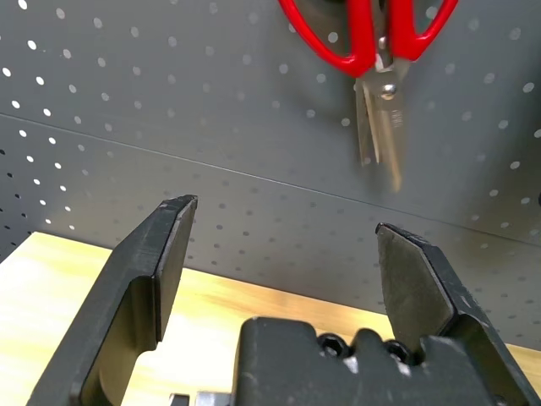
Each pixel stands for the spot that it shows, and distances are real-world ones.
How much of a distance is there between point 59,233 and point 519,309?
438 mm

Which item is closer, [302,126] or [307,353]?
[307,353]

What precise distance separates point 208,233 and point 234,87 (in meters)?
0.13

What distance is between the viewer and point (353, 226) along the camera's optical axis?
26.8 cm

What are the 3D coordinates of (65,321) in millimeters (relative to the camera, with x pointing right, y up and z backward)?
(-174, -99, -286)

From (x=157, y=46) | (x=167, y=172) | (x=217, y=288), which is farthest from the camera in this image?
(x=217, y=288)

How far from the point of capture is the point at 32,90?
0.771 feet

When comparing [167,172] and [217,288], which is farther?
[217,288]

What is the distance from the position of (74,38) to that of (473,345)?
0.841ft

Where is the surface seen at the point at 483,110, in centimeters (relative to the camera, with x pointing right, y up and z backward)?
(13.2, 5.9, -20.2)

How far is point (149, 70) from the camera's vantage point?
21.5 cm

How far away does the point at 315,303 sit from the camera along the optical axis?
322mm

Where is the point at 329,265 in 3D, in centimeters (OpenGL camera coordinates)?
(5.4, -5.3, -29.8)

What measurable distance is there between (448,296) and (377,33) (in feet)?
0.43

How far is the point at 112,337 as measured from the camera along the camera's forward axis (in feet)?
0.21

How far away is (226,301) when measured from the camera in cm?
31.3

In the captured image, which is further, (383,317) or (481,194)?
(383,317)

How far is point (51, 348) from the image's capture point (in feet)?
0.87

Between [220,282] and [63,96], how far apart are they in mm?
205

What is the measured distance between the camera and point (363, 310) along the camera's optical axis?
12.60 inches

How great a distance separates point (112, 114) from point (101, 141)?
0.087 ft

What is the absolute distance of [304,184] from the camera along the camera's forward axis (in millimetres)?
251

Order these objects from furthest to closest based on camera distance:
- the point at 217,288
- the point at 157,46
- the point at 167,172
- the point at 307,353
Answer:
the point at 217,288, the point at 167,172, the point at 157,46, the point at 307,353
